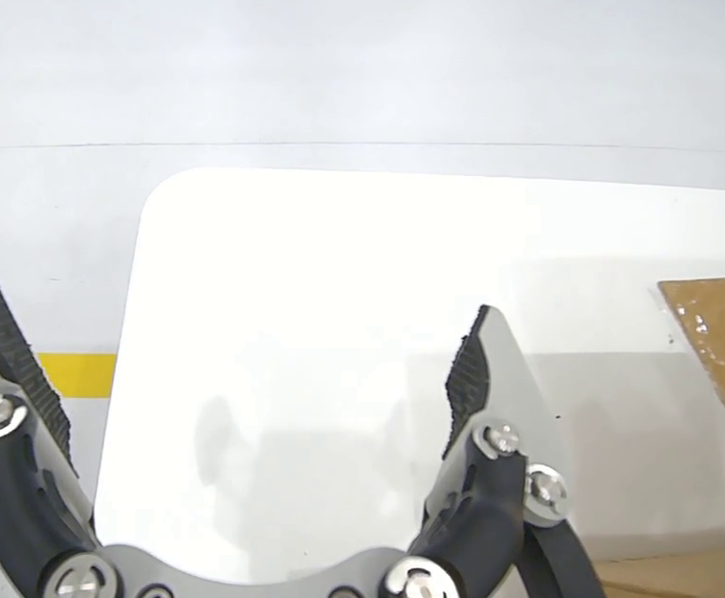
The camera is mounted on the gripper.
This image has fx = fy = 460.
Prompt: Farther one, point <676, 425> or point <29, 215>?
Response: Point <29, 215>

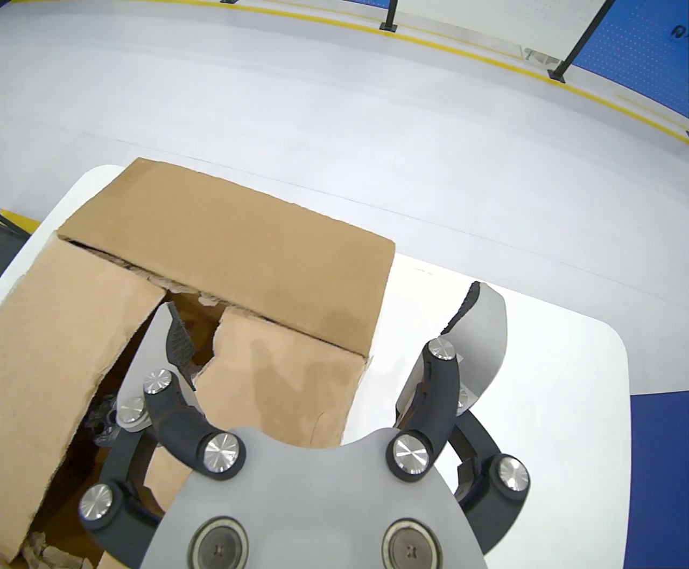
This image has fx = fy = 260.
Prompt: Farther one, point <195, 302> or point <484, 259>?
Response: Point <484, 259>

